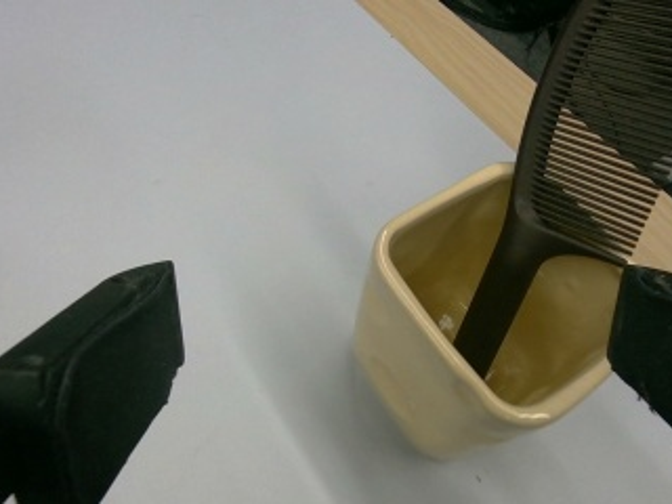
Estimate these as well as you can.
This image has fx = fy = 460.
Depth check: is the dark brown plastic comb at [584, 158] in front of the surface at [19, 106] from the camera's point of view? yes
Depth check: is the surface at [162, 444] in front of the surface at [557, 240] from the camera's point of view? no
Depth check: is the surface at [593, 32] in front of the surface at [166, 355] from the camera's point of view? no
Depth check: is the surface at [389, 301] in front of the surface at [429, 194] from the camera's point of view? yes
